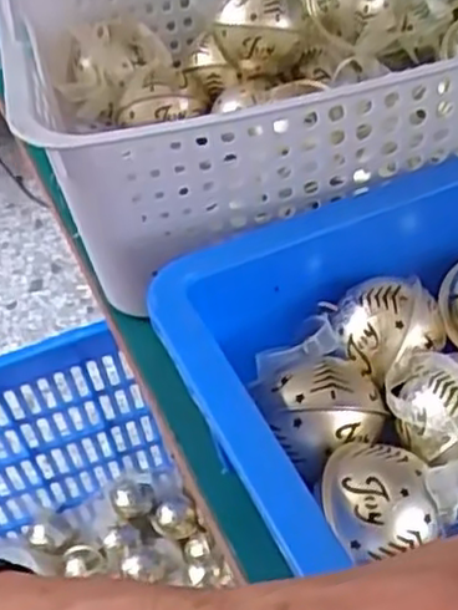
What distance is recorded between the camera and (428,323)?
371 millimetres

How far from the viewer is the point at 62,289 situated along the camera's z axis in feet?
5.333

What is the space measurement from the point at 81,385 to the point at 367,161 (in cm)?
64.5

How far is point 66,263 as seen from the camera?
1.663 m

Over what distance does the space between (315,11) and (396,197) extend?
0.197 m

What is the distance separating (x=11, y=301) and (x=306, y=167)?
4.219 ft

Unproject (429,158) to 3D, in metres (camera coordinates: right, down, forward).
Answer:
(0.095, -0.068, 0.411)

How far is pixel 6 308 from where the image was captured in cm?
160.8

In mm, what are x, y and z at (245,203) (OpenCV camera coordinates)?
(8, -46, 410)

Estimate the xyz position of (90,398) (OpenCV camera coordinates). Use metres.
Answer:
(-0.160, 0.110, 1.003)

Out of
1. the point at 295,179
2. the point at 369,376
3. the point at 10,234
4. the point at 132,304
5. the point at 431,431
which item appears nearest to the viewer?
the point at 431,431

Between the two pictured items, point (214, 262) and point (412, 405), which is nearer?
point (412, 405)

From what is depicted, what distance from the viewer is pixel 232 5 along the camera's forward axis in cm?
49.4

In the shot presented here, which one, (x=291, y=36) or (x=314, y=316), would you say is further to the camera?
(x=291, y=36)

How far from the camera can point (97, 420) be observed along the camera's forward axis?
1026 mm

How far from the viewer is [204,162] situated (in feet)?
1.272

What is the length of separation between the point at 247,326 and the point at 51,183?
120 mm

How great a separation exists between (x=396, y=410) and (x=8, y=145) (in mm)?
1807

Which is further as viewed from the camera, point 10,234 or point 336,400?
point 10,234

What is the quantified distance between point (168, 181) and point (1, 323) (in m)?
1.262

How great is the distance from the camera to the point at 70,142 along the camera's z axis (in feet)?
1.214

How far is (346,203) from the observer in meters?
0.389

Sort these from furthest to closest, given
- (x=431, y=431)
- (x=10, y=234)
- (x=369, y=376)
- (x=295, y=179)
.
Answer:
1. (x=10, y=234)
2. (x=295, y=179)
3. (x=369, y=376)
4. (x=431, y=431)
